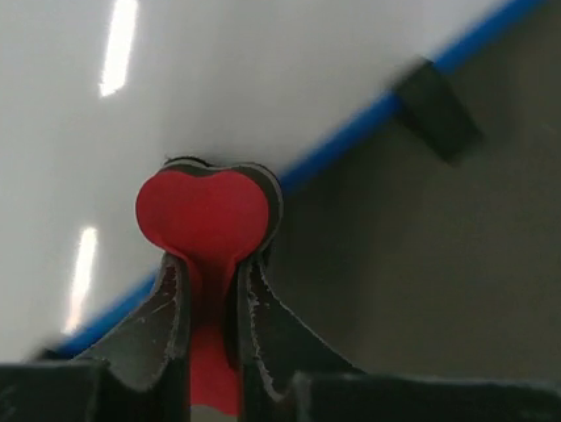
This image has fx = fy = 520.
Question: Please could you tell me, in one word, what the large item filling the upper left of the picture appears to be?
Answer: Whiteboard

Question: What is the direct line distance between point 418,101 and the whiteboard located at 208,7?
Answer: 0.068 metres.

Question: Using depth, how far is point 375,349 from the red heart-shaped eraser located at 205,214?
Answer: 0.087 metres.

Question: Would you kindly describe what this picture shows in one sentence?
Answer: Dark gripper fingers hold a red object with a dark, layered rim near a shiny white board, whose blue edge runs diagonally across a dark grey background.

Question: what depth is point 248,333 at
Answer: 0.096 metres.

Question: How far away does the red heart-shaped eraser located at 205,214 sit from the point where this was shot?
Answer: 0.128 metres.

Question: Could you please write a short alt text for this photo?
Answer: A gripper holds a red, rounded object in front of a glossy white board with a blue edge.

